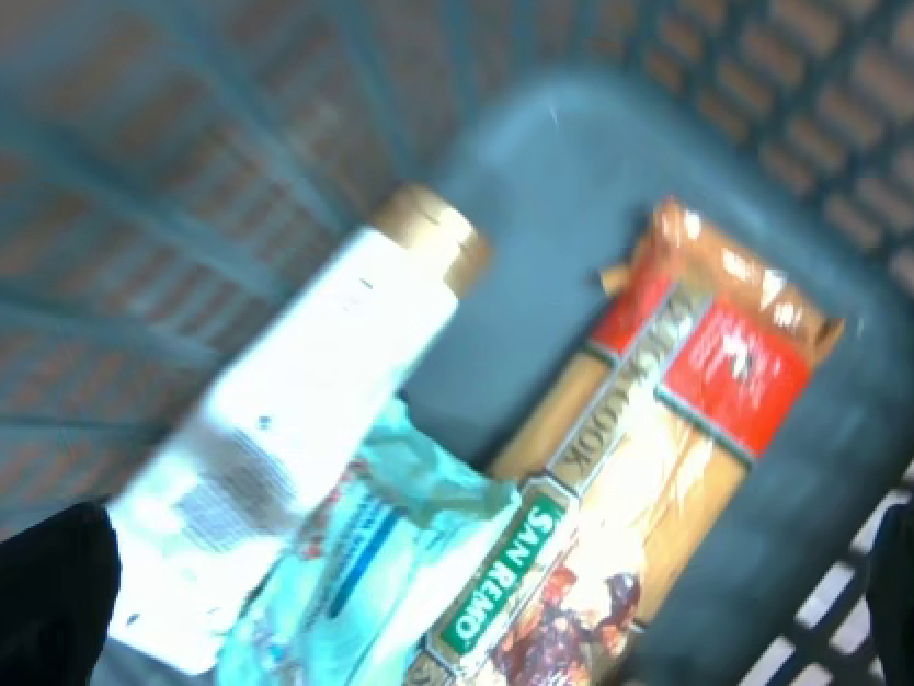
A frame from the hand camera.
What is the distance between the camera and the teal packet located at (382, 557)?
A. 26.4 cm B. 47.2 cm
A

